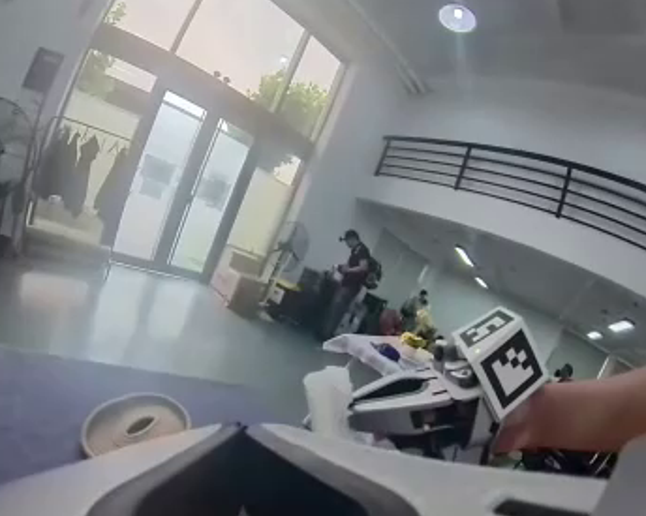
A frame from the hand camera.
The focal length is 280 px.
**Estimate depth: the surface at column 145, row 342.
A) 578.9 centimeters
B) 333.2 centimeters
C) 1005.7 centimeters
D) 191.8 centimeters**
D

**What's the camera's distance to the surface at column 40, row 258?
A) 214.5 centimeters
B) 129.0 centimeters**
A

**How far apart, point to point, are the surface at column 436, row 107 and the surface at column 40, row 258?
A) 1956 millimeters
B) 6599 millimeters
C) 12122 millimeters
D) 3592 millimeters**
B

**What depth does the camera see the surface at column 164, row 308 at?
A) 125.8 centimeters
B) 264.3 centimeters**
B

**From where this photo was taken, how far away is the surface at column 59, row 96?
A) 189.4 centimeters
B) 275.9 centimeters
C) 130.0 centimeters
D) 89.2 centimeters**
A

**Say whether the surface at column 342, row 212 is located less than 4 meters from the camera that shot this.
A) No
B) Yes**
A

